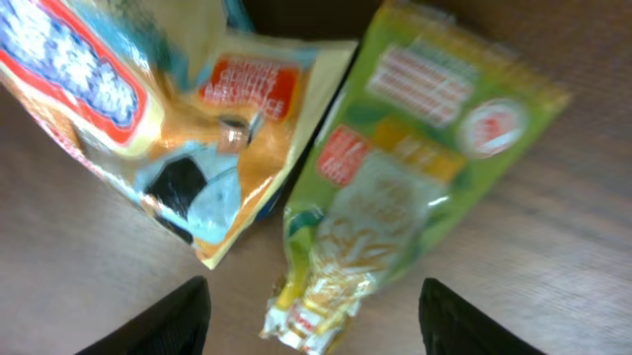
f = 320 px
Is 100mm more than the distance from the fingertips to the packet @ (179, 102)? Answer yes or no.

Yes

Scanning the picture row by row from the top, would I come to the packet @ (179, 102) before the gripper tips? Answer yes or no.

Yes

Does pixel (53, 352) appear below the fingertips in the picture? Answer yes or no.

Yes

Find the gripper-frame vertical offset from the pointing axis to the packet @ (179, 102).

47mm up

